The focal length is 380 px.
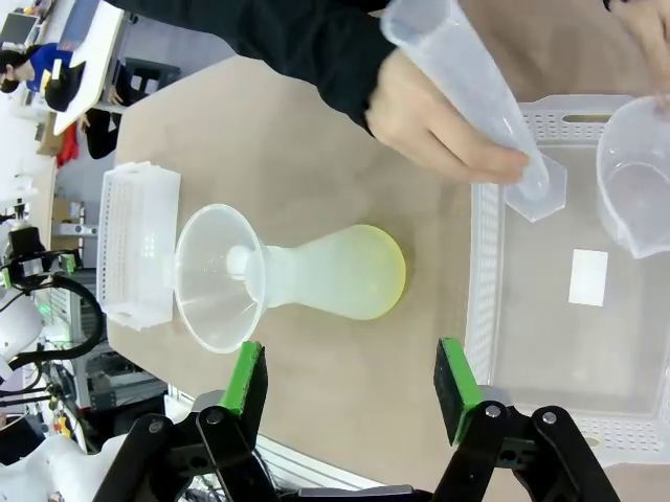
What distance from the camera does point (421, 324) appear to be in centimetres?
39.3

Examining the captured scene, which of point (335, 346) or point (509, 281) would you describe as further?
point (335, 346)

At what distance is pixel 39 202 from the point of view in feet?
4.305

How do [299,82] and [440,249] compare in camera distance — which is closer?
[440,249]

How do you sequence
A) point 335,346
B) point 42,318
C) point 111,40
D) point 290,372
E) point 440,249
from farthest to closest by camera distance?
1. point 111,40
2. point 42,318
3. point 290,372
4. point 335,346
5. point 440,249

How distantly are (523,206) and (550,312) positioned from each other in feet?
0.346

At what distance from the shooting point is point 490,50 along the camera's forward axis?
349mm

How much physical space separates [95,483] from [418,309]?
0.660m

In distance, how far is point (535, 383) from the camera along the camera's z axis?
32.3 centimetres

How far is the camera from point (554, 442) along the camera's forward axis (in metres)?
0.078

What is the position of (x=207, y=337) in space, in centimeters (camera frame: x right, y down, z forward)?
(-9.3, 5.8, 25.5)

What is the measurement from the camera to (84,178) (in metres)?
3.101

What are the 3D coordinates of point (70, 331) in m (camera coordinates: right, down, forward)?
(-1.215, 0.342, 1.390)

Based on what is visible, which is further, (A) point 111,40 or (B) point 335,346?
(A) point 111,40

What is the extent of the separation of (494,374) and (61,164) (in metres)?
4.886

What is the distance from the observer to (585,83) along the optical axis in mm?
295

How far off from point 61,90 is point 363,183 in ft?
4.340

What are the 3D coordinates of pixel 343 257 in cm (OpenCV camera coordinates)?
(0.5, 0.2, 32.9)

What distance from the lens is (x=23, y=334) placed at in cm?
49.3

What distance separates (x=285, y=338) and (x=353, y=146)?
0.262 metres

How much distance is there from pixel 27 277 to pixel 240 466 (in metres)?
0.542

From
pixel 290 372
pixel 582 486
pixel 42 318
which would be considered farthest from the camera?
pixel 42 318

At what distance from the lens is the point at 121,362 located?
1.885 metres
